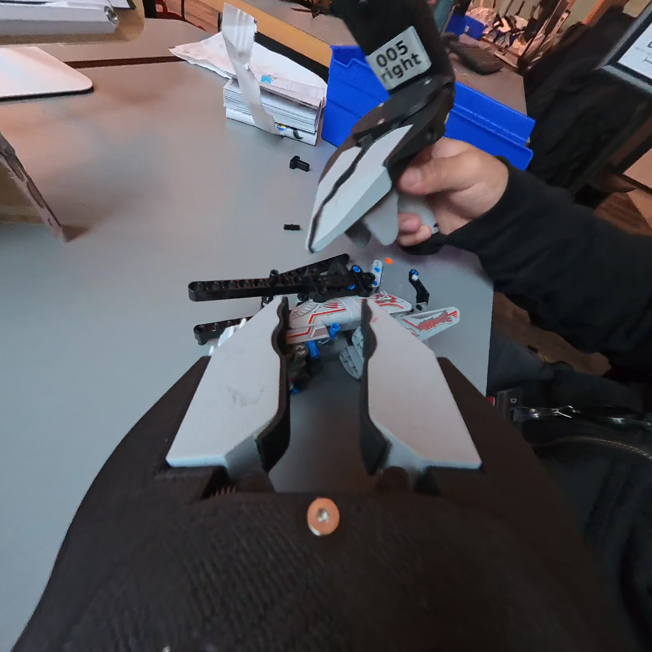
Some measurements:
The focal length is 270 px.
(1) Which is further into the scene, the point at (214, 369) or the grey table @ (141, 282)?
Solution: The grey table @ (141, 282) is farther.
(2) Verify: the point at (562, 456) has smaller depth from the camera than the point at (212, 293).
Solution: No
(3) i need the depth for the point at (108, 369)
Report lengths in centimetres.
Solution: 15.7 centimetres or so.
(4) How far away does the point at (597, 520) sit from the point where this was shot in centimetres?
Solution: Approximately 18.2 centimetres.
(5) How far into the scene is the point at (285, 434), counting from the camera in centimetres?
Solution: Approximately 7.8 centimetres.
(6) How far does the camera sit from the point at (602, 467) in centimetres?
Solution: Roughly 19.5 centimetres from the viewpoint.
